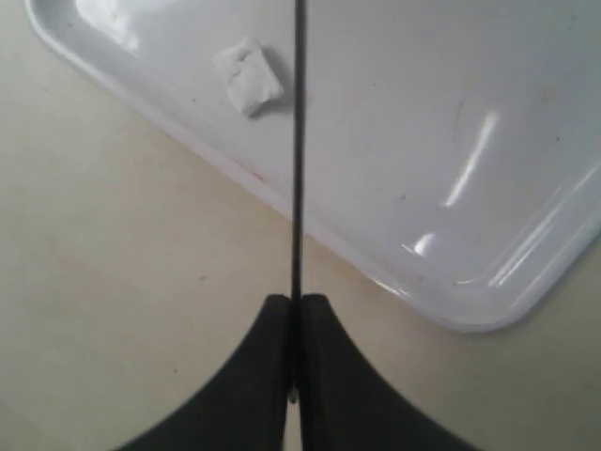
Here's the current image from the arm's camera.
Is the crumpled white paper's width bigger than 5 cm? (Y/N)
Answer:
N
